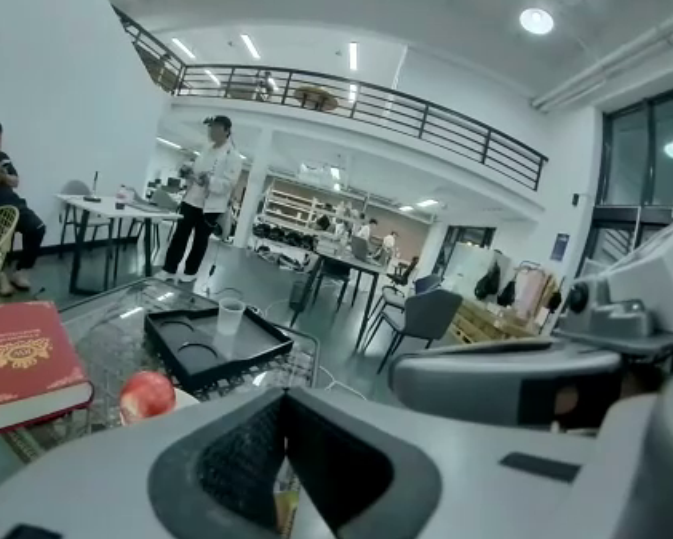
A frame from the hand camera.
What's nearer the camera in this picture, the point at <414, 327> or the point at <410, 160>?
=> point at <414, 327>
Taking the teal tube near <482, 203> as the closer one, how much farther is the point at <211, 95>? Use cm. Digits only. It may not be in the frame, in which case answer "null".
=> null
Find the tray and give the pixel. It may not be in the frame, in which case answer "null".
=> <195, 346>
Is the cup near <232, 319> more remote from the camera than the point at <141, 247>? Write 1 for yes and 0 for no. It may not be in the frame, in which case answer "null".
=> 0
